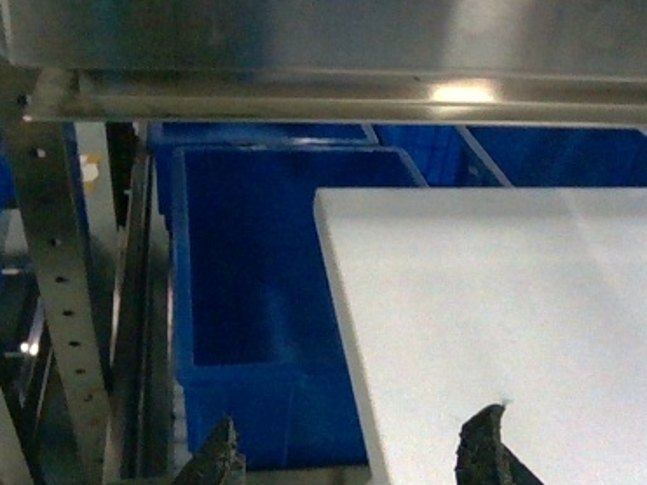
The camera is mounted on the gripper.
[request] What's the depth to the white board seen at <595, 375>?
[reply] It's roughly 16.5 inches from the lens.
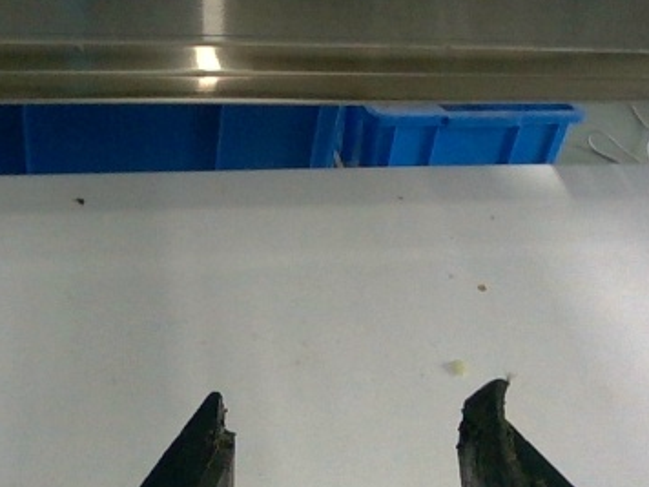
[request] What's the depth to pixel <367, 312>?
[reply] It's roughly 15.9 inches from the lens.
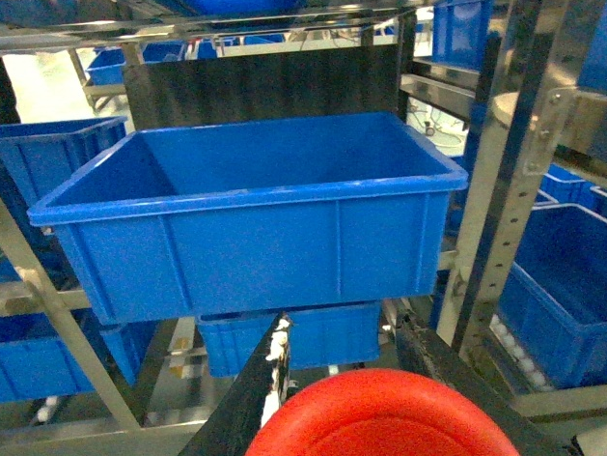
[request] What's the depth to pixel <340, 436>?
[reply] It's roughly 2.5 inches from the lens.
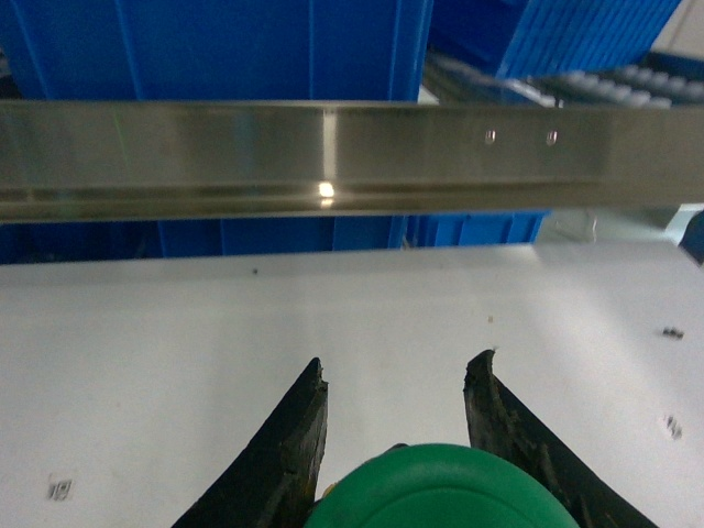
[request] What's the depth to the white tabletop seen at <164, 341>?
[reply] It's roughly 15.3 inches from the lens.
